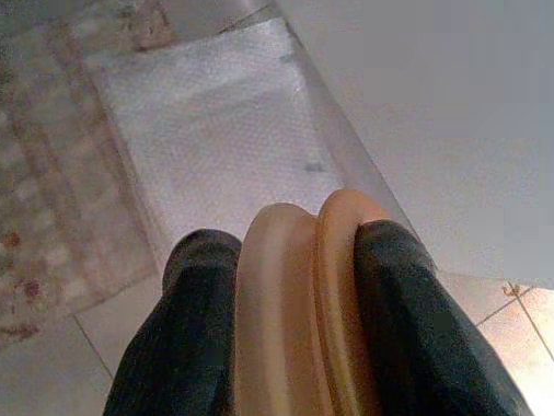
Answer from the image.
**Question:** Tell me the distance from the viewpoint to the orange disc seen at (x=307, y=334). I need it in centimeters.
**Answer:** About 7.1 cm.

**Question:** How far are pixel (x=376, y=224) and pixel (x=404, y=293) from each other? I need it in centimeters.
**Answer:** About 2.5 cm.

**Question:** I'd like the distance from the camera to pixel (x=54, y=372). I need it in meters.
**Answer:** About 0.611 m.

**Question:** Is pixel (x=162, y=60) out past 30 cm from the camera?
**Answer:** Yes.

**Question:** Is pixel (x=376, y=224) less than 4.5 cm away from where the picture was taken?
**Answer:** No.

